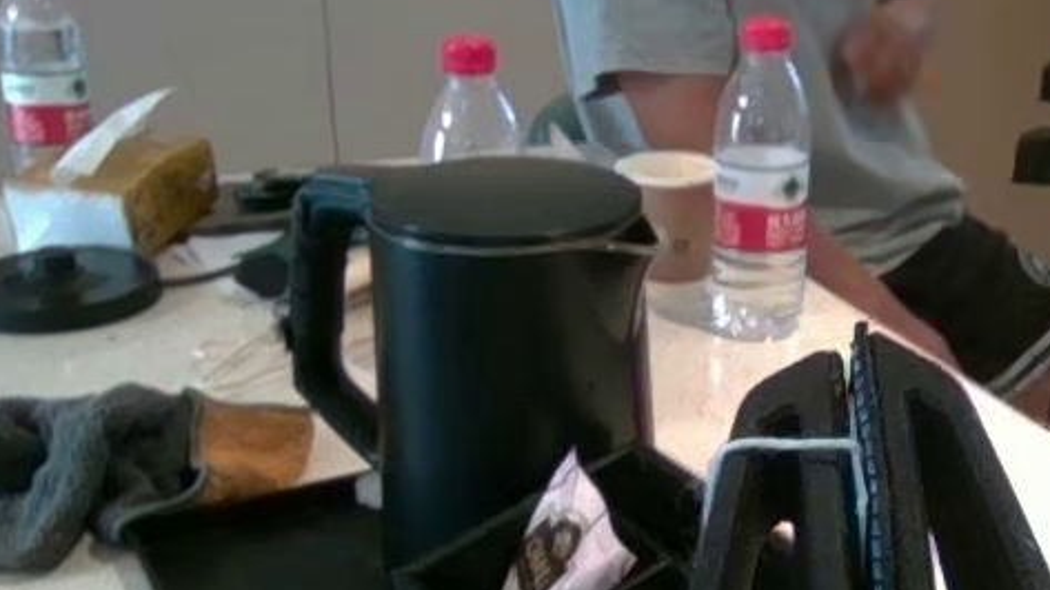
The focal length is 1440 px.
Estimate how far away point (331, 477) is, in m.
0.764
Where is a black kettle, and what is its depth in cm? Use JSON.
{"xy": [516, 247], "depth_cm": 58.7}
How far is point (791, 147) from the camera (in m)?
0.969
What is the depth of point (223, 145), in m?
2.189
